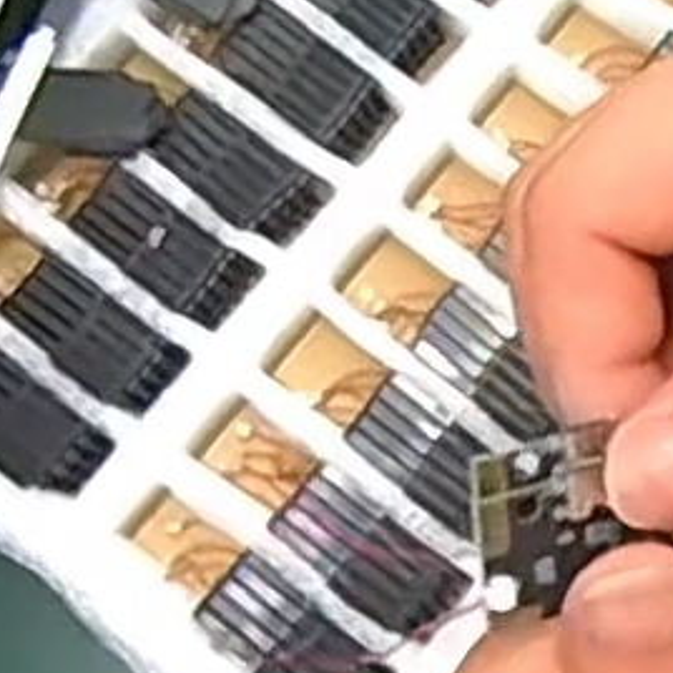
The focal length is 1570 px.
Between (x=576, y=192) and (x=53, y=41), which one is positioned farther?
(x=53, y=41)

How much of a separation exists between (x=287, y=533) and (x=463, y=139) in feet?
0.319

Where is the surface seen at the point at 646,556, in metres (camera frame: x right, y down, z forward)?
(0.041, 0.029, 0.207)

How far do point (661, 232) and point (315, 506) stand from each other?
0.495 feet

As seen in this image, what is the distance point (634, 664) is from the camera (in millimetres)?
207

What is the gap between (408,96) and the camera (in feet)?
1.189

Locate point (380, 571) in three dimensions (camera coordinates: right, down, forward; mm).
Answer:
(10, 49, 339)

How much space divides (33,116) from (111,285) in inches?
1.68

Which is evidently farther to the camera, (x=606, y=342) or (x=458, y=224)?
(x=458, y=224)

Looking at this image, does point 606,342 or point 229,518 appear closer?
point 606,342

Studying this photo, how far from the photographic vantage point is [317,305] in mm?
356

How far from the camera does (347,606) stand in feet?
1.107

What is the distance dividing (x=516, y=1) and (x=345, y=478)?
119 mm

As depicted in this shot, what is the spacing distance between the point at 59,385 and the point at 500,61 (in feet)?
0.408

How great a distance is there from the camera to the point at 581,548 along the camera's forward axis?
0.221 meters

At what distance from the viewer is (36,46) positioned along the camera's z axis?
0.366 metres

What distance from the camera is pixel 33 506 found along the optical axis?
1.154 ft

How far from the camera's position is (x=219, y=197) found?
0.362 meters

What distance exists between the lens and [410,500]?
341mm

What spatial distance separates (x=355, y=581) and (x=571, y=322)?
13.6 cm

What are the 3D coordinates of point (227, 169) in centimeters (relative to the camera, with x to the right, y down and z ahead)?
(-2.5, -3.8, 36.3)
